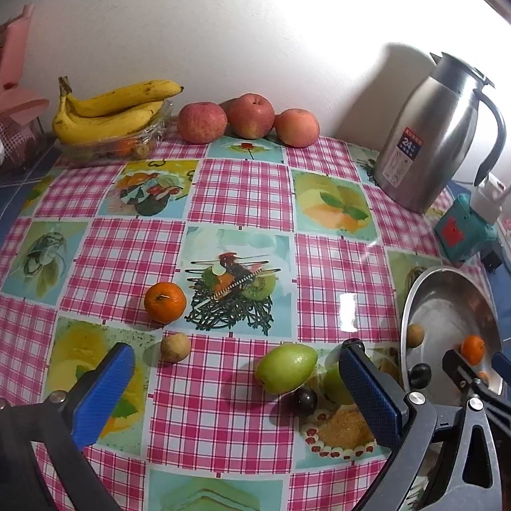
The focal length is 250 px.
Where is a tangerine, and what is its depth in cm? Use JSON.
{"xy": [165, 302], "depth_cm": 19.8}
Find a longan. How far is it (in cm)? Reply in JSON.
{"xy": [175, 346], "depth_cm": 18.7}
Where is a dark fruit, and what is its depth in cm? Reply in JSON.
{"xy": [305, 399], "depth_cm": 17.1}
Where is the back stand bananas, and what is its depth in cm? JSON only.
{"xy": [110, 110], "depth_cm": 28.8}
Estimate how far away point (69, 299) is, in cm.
21.9
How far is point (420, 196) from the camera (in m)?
0.29
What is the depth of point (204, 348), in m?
0.21
